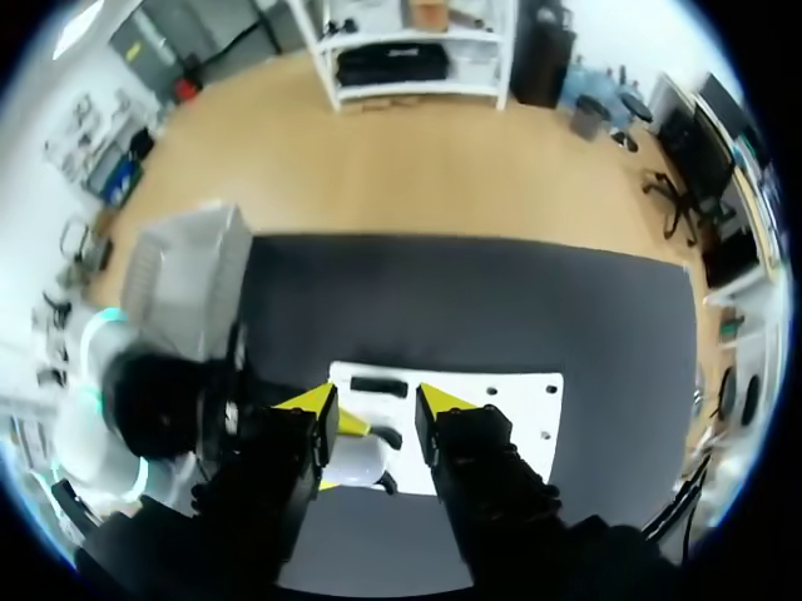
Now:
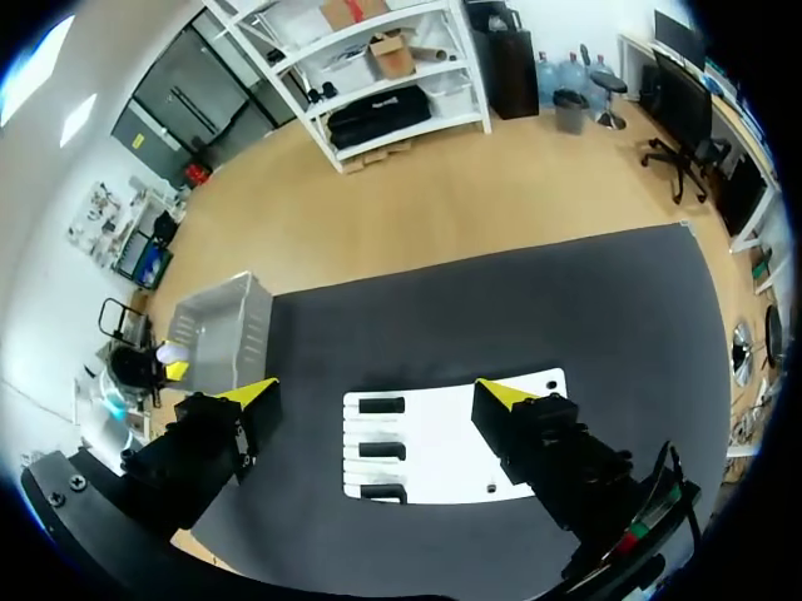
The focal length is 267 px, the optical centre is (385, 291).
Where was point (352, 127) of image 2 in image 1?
[362, 68]
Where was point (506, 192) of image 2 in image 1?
[505, 172]
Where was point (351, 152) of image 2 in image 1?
[354, 93]
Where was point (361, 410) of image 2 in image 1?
[353, 386]
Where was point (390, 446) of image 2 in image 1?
[382, 431]
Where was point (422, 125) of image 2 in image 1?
[435, 84]
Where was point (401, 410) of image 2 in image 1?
[401, 393]
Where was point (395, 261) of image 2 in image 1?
[377, 212]
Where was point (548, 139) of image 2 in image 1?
[558, 136]
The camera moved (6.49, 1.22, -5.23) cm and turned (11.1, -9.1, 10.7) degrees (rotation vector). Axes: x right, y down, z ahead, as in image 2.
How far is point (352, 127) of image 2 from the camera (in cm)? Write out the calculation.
Match in image 1: (362, 68)
Lens distortion: too large to triangulate
Depth ~ 160.6 cm
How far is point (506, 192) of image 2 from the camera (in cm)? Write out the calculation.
Match in image 1: (505, 172)
Lens distortion: too large to triangulate
Depth ~ 127.4 cm
